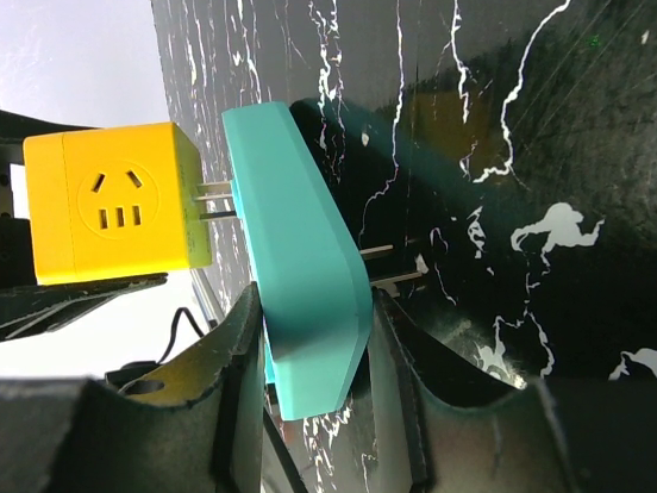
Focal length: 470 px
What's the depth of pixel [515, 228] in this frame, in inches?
Pixel [515, 228] sits about 4.2 in away.

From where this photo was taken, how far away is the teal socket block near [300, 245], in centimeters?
Looks like 13.5 cm.

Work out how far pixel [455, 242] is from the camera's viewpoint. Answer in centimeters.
12.9 cm, roughly.

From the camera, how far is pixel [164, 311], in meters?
I'd say 0.857 m.

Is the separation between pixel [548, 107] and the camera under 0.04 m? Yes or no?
No.

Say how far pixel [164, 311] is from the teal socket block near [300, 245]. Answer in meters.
Estimated: 0.788 m.

